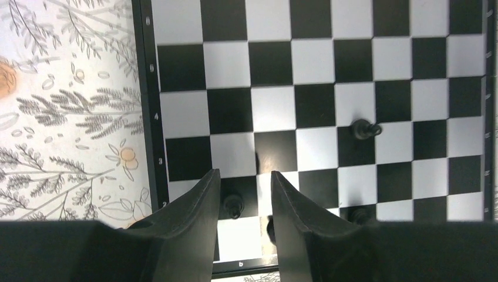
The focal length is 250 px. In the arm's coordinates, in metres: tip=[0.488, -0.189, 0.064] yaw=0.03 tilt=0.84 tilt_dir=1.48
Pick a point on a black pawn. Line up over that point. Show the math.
Black pawn: pixel (365, 130)
Where the gripper would land: (241, 167)
Error right in the image ≈ 0.094 m
Error up in the image ≈ 0.027 m
Image right, in the arm's axes = (cos(yaw), sin(yaw)) = (cos(0.03), sin(0.03)) = (1.000, 0.030)
Image up, in the arm's axes = (-sin(yaw), cos(yaw)) = (-0.030, 1.000)
Move = error right × image right + error up × image up = 0.094 × (1.000, 0.030) + 0.027 × (-0.030, 1.000) = (0.093, 0.030) m
Goal = tip + move = (0.488, -0.189) + (0.093, 0.030) = (0.581, -0.159) m
Length of the move = √(0.093² + 0.030²) = 0.098 m
Lined up before moving (within 0.02 m)? 0.098 ≥ 0.02, so no
